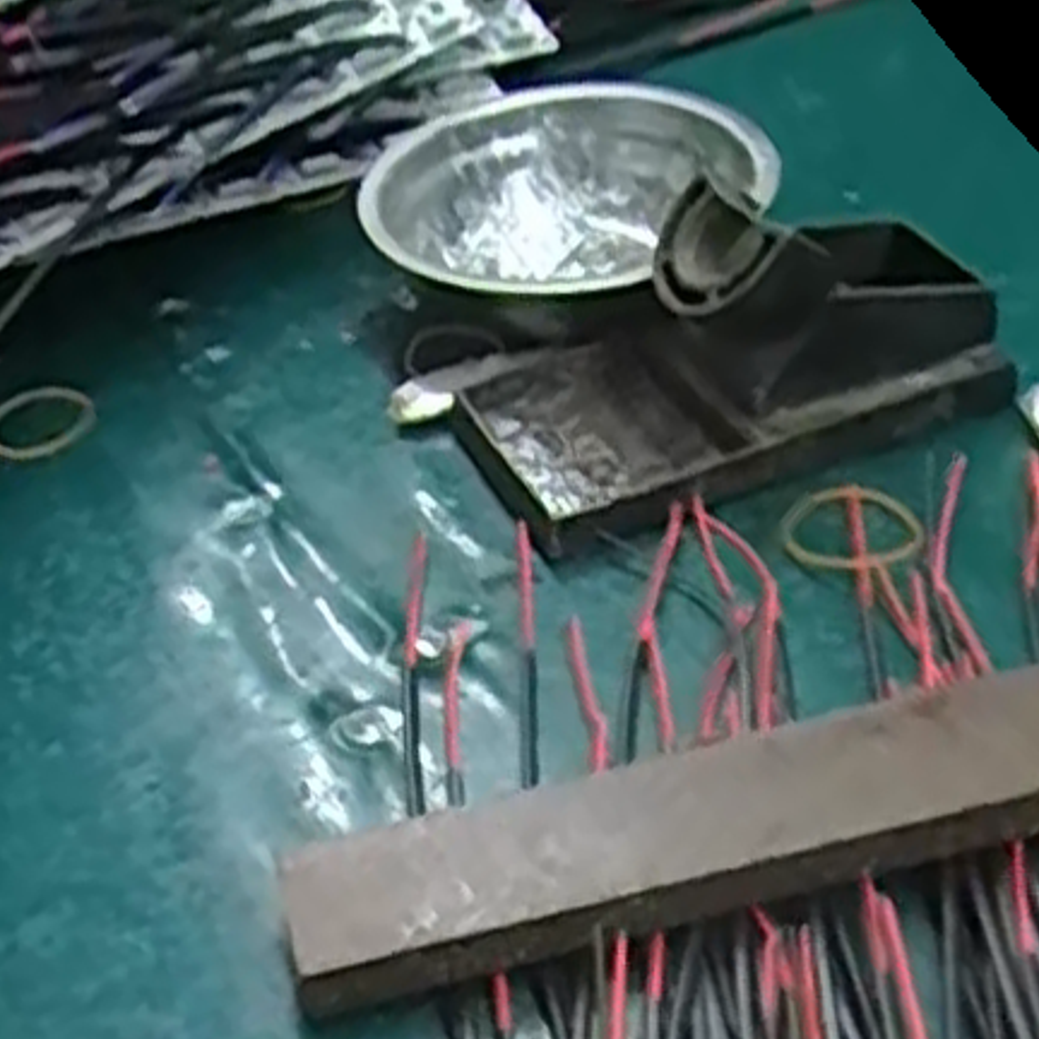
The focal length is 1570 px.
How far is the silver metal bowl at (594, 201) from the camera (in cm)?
51.8
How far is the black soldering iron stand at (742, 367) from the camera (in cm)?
44.7
